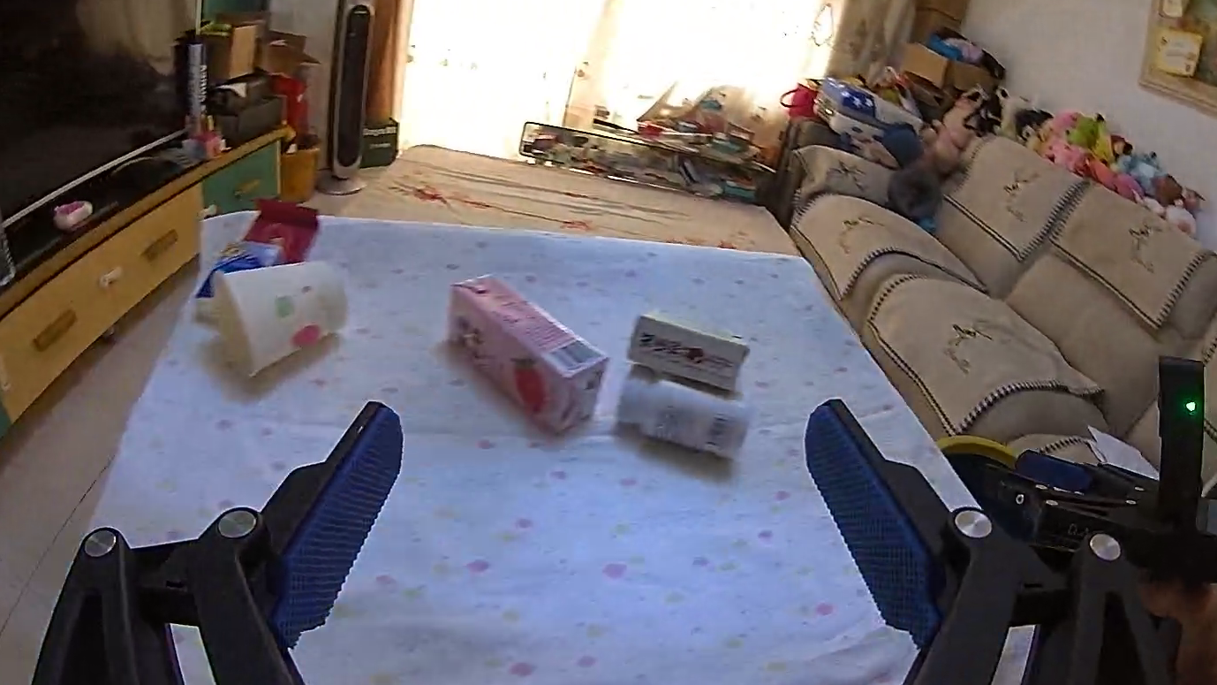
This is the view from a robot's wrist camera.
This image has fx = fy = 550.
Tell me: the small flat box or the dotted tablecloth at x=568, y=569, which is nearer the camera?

The dotted tablecloth.

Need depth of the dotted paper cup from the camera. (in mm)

301 millimetres.

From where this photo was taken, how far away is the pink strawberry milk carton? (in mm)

329 millimetres.

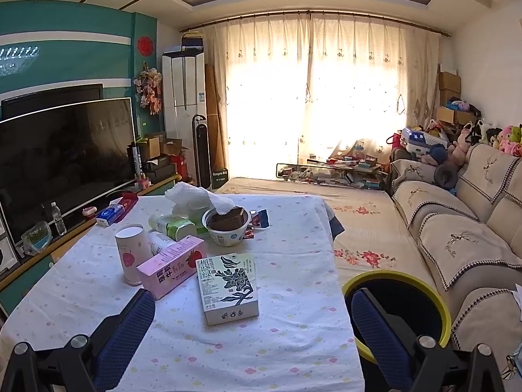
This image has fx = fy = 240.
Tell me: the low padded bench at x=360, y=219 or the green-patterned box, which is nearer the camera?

The green-patterned box.

